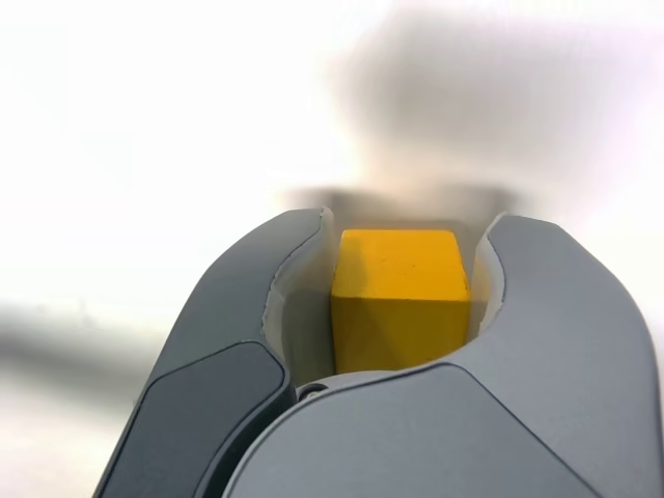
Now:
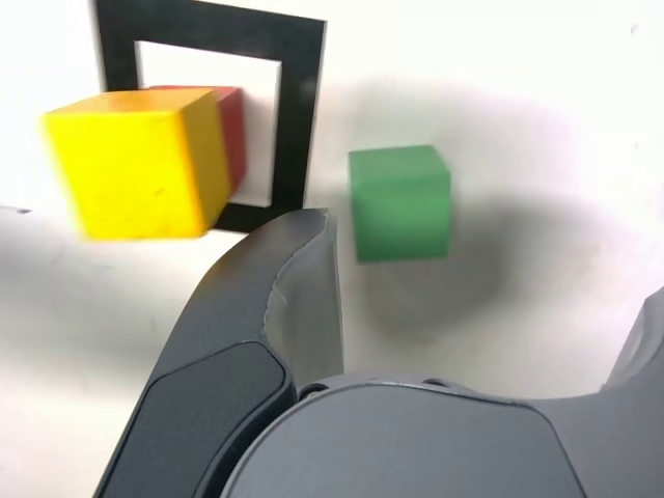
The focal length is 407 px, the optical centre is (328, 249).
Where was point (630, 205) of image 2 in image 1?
out of view
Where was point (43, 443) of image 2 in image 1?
out of view
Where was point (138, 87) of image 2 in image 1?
hidden
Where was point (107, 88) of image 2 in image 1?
hidden
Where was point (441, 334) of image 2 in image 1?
out of view
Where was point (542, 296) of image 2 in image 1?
out of view
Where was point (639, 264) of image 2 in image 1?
out of view
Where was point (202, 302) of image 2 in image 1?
on the gripper
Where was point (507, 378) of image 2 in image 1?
out of view
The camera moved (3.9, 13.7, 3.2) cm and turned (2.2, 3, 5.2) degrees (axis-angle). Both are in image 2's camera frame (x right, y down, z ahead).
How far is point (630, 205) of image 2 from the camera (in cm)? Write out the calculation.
Same point in image 1: out of view, so can't triangulate
Depth by eye ≈ 20.2 cm
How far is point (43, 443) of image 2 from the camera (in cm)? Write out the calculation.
Same point in image 1: out of view, so can't triangulate
Depth by eye ≈ 32.3 cm
